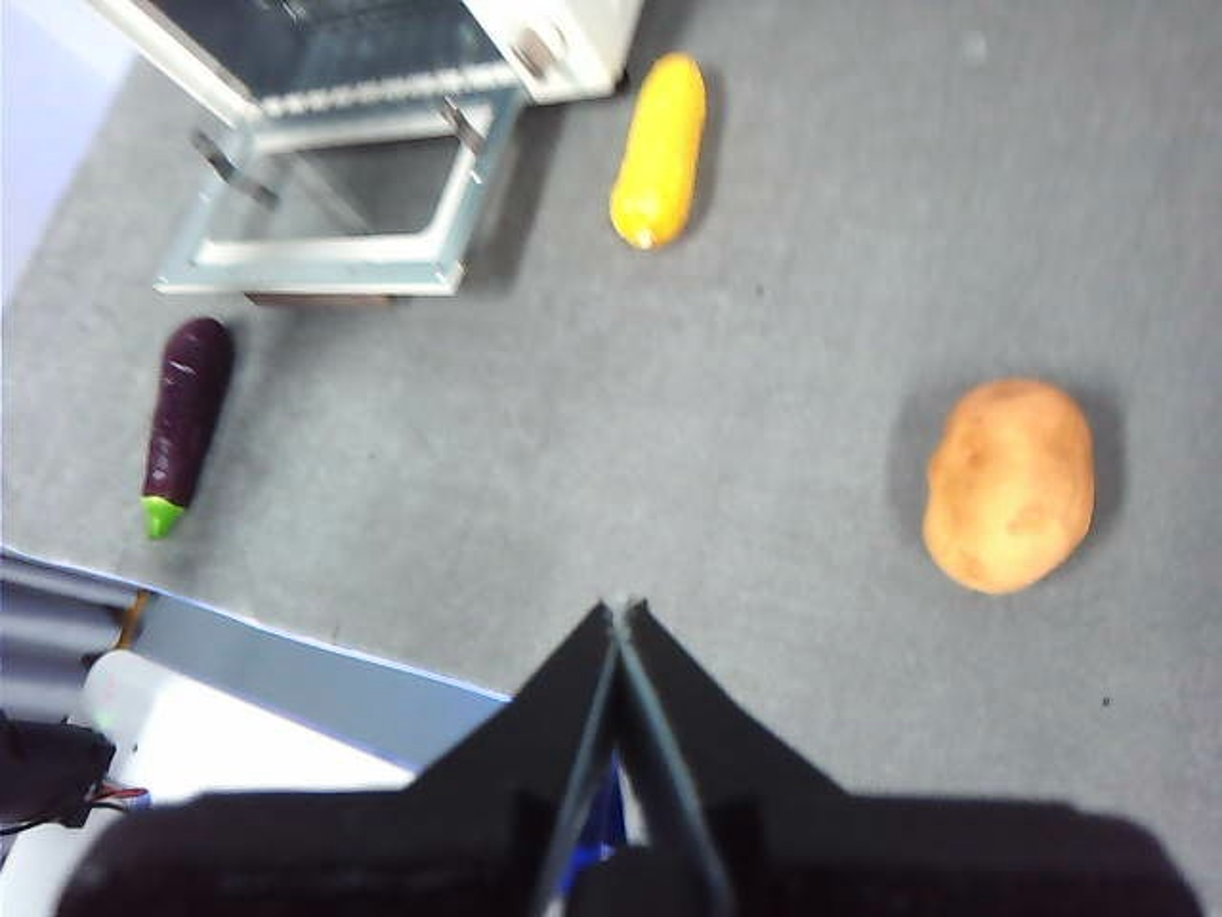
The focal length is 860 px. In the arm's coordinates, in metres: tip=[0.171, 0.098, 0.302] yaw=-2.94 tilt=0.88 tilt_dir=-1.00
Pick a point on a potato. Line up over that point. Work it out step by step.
Potato: pixel (1012, 482)
Where the gripper would land: (885, 778)
Gap right in the image ≈ 0.069 m
Gap up in the image ≈ 0.104 m
Image right, in the arm's axes = (cos(yaw), sin(yaw)) = (cos(-2.94), sin(-2.94)) = (-0.980, -0.200)
Image up, in the arm's axes = (-sin(yaw), cos(yaw)) = (0.200, -0.980)
Move = gap right × image right + gap up × image up = 0.069 × (-0.980, -0.200) + 0.104 × (0.200, -0.980) = (-0.047, -0.116) m
New position = tip + move = (0.171, 0.098) + (-0.047, -0.116) = (0.124, -0.018) m
Length of the move = √((-0.047)² + (-0.116)²) = 0.125 m
Lined up to begin with (within 0.02 m)? 0.125 ≥ 0.02, so no
